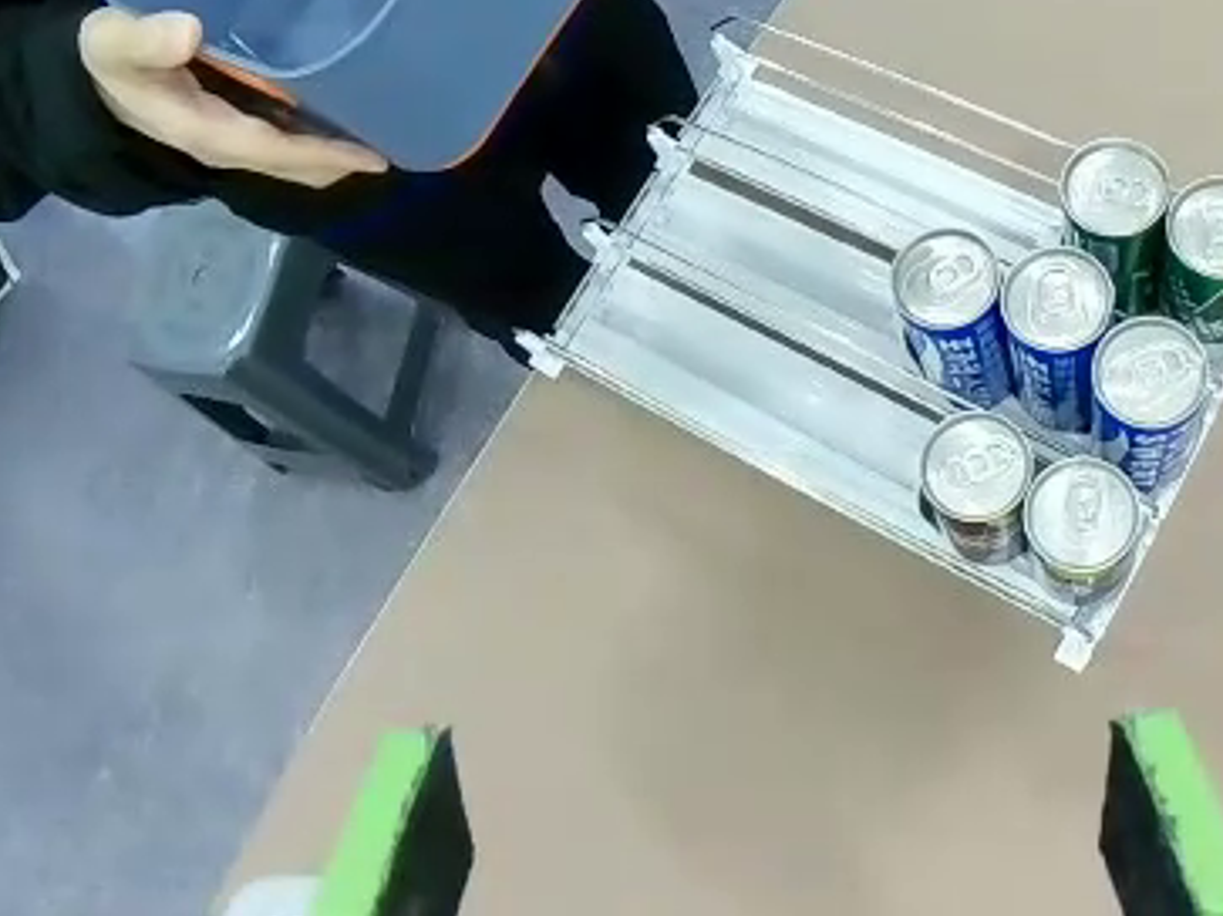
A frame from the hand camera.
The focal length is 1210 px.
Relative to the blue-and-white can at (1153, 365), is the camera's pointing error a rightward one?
no

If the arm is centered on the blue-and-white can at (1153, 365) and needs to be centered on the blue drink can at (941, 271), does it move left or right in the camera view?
left

